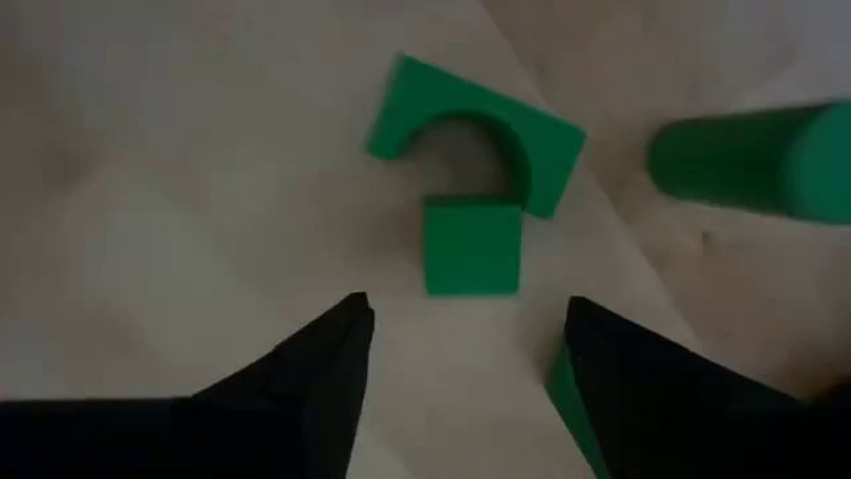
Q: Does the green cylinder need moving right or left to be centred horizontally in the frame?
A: left
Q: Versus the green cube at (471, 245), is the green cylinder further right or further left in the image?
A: right
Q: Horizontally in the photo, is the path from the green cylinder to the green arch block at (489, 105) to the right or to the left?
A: left
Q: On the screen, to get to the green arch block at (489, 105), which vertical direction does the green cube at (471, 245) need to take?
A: up
